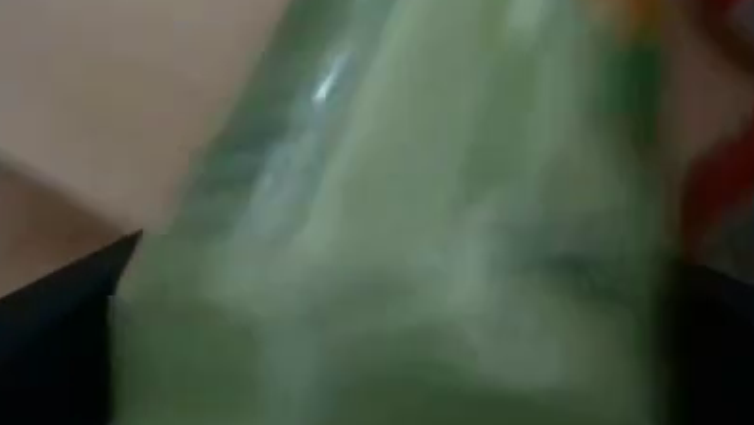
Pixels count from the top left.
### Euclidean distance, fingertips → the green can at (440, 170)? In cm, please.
~3.4 centimetres

